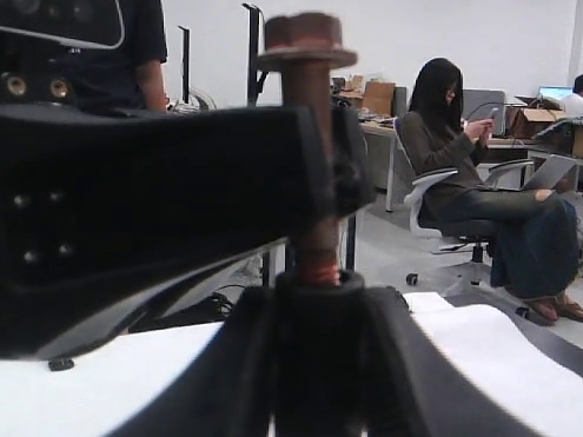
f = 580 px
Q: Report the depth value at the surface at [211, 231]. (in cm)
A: 10.5
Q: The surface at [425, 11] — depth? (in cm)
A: 425.2
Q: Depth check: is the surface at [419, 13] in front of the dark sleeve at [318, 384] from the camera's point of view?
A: No
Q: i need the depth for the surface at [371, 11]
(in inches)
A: 163.0
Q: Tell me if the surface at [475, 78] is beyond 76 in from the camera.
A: Yes
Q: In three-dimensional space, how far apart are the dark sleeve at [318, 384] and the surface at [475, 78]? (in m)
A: 4.754
